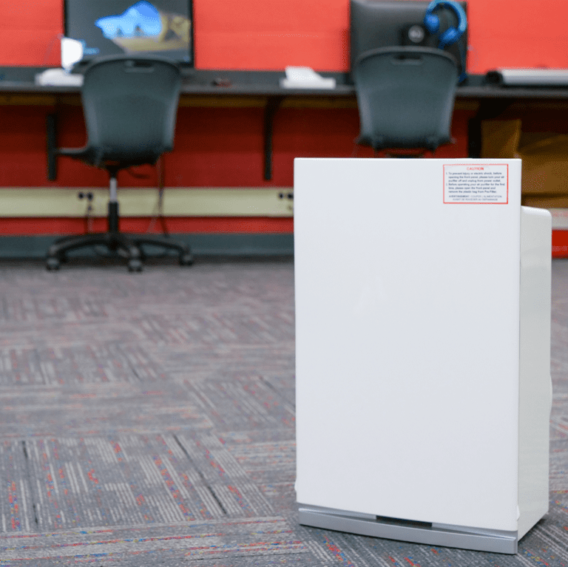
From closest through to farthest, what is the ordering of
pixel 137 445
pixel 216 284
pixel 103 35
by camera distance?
1. pixel 137 445
2. pixel 216 284
3. pixel 103 35

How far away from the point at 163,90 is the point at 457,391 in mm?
2756

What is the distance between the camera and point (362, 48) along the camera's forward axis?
4.07m

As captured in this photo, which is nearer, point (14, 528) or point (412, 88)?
point (14, 528)

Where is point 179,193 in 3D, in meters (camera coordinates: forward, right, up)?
(4.21, -0.53, 0.46)

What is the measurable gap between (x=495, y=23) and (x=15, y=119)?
2522mm

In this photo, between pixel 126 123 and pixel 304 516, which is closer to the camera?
pixel 304 516

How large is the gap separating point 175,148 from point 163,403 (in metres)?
2.89

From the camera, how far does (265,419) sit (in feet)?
4.50

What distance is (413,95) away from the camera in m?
3.38

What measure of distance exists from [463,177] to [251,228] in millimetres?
3497

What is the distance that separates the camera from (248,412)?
55.7 inches

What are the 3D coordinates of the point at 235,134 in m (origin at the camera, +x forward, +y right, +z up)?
(4.25, -0.25, 0.77)

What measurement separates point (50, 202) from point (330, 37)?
1.65 m

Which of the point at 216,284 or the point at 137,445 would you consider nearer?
the point at 137,445

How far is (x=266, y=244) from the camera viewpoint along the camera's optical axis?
14.1ft

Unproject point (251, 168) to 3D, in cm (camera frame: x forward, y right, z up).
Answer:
(430, -17, 59)

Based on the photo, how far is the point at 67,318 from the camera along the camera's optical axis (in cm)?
236

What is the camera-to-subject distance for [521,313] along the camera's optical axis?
82cm

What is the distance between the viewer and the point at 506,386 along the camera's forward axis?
83 cm

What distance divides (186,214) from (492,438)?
3496 millimetres

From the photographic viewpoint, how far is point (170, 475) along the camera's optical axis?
1106mm

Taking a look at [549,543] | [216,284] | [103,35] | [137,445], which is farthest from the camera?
[103,35]
